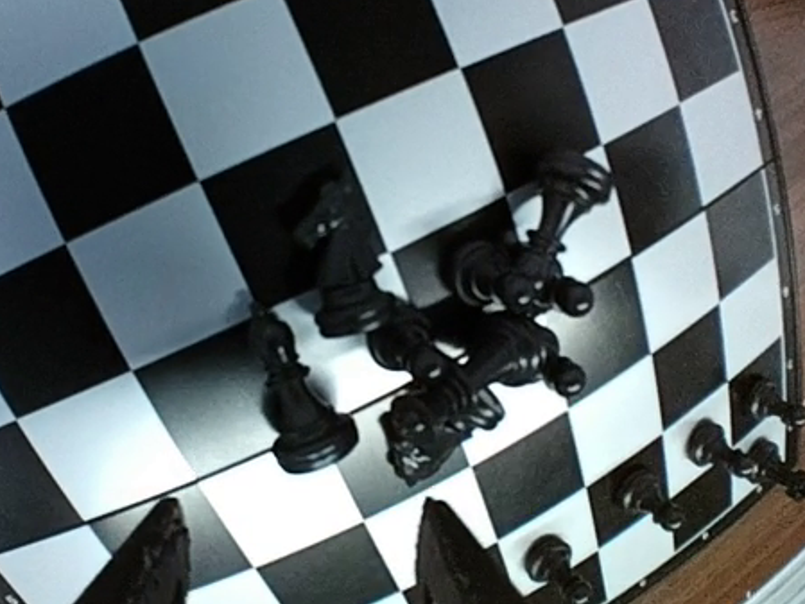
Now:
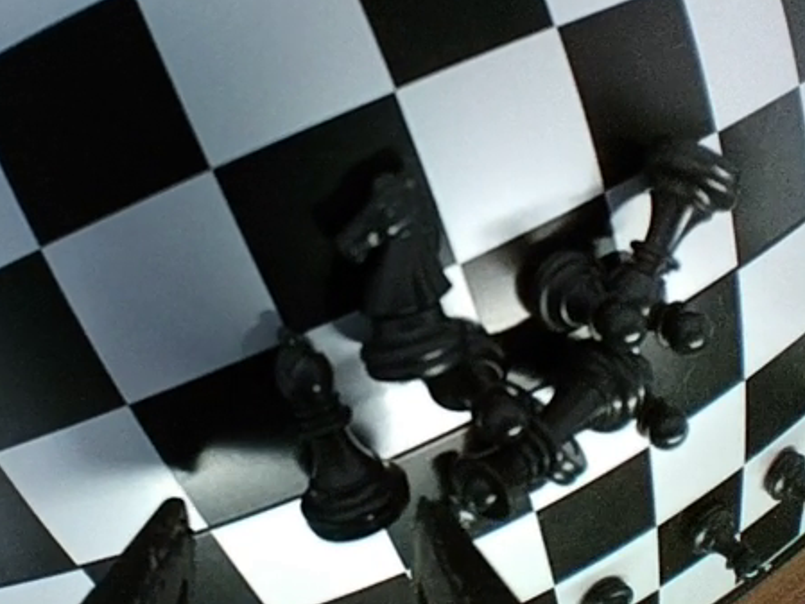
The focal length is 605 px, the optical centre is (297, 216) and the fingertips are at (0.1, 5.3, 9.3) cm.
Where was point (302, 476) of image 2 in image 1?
[273, 428]
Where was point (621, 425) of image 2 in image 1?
[530, 380]
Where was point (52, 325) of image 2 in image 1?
[72, 306]
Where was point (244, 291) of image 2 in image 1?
[224, 275]
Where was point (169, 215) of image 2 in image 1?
[166, 217]
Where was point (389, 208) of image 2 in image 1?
[332, 207]
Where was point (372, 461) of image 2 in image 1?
[326, 408]
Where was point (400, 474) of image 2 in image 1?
[349, 419]
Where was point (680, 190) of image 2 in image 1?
[563, 189]
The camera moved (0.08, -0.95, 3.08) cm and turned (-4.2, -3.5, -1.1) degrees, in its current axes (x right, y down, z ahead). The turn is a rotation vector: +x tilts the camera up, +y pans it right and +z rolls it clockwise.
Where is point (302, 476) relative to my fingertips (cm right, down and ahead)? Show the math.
In image 1: (273, 428)
Lens distortion: large, but it mostly cancels out here
With the camera's turn undone = (273, 428) rotated by (4.2, 3.5, 1.1) degrees = (307, 379)
Parallax in y = 379 - 476 = -97 px
Pixels from centre = 379 - 216 = 163 px
Depth = (focal length * move down - pixels from centre * move ahead) / parallax = (605 * (-0.95) - 163 * 3.08) / (-97) = (-574.75 - 502.04) / (-97) = -1076.79 / (-97) = 11.1 cm
Right of the camera: about 0.1 cm
Down from the camera: about 5.1 cm
From the fingertips = (right, down, depth) - fingertips = (0.1, 5.1, 11.1) - (0.1, 5.3, 9.3) = (0.0, -0.2, 1.8) cm
Between the fingers? no
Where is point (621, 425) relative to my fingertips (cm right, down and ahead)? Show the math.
In image 1: (530, 380)
Lens distortion: too large to triangulate
Depth: about 9.6 cm
Right of the camera: about 5.9 cm
Down from the camera: about 3.8 cm
From the fingertips = (right, down, depth) - fingertips = (5.9, 3.8, 9.6) - (0.1, 5.3, 9.3) = (5.8, -1.5, 0.3) cm
Between the fingers? no
